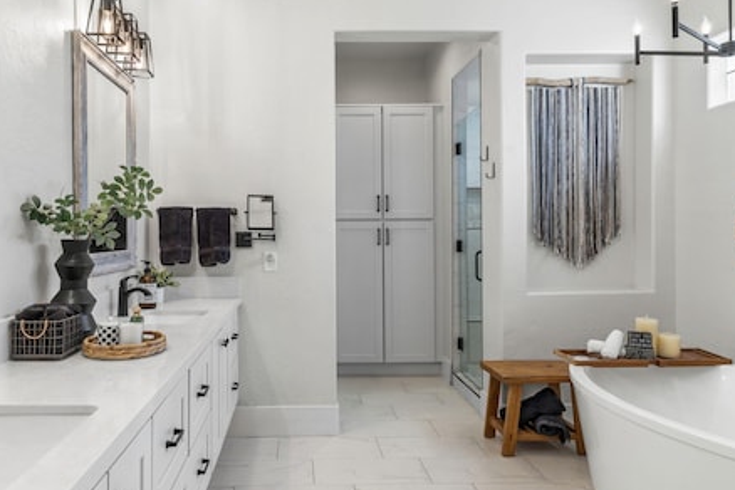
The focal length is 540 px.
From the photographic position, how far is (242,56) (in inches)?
127

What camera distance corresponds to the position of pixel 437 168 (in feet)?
15.3

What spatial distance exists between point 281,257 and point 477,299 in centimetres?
151

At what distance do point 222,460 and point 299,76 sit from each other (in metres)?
2.27

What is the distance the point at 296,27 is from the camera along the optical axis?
3274mm

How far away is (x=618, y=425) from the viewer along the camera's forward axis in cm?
226

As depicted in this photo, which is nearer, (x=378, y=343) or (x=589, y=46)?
(x=589, y=46)

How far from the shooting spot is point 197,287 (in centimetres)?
323

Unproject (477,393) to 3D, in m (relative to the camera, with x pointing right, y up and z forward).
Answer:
(0.73, -1.02, 3.89)

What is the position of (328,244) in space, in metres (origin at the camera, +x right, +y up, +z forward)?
(-0.25, 0.01, 3.35)

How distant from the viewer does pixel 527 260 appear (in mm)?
3731

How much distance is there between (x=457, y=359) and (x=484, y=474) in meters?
1.57

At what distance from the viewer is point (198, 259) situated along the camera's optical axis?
3196 mm

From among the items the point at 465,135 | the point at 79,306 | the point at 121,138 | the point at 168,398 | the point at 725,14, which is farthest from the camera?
the point at 465,135

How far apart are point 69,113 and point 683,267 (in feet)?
11.5

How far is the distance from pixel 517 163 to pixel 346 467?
2.04m

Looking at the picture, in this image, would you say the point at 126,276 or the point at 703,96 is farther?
the point at 703,96

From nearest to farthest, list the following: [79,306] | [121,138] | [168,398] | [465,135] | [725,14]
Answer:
[168,398] < [79,306] < [121,138] < [725,14] < [465,135]

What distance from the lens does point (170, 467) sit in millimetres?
1505

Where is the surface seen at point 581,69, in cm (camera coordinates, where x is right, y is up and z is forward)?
(137, 114, 370)

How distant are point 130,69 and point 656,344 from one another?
3.06 metres

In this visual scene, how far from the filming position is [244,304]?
3299 millimetres

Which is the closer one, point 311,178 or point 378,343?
point 311,178
